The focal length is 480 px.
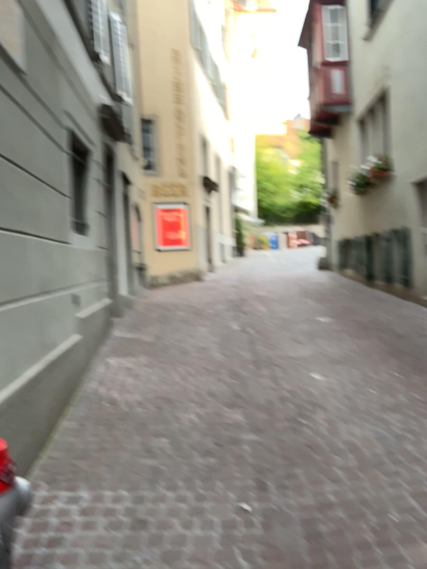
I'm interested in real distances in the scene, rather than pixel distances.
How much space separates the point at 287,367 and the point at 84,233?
244cm

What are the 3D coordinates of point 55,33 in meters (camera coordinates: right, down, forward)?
(-1.35, -2.12, 4.07)

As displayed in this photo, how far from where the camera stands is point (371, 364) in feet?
15.1

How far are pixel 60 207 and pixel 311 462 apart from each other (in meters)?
2.72

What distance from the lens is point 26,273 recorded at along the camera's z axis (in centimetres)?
297

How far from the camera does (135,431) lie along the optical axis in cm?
336

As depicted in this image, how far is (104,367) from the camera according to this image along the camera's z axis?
487cm

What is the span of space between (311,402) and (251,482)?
1292mm

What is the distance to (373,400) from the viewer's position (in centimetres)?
375

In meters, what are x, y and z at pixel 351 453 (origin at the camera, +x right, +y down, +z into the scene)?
(0.84, 1.04, 2.93)

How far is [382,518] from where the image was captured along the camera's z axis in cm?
226

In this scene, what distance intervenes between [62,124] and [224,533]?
343 cm

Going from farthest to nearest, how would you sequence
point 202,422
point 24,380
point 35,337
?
point 202,422, point 35,337, point 24,380

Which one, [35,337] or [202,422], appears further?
[202,422]

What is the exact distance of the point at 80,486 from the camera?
2625 millimetres

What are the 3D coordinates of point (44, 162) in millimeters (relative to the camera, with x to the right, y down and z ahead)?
(-1239, -880, 3500)

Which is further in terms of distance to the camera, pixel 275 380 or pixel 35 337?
pixel 275 380

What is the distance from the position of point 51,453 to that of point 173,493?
37.1 inches

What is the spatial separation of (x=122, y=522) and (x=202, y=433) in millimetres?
1083

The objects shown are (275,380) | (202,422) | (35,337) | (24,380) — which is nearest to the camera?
(24,380)

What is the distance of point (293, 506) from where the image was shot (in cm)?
242

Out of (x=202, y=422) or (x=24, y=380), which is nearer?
(x=24, y=380)

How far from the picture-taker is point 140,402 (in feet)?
12.8
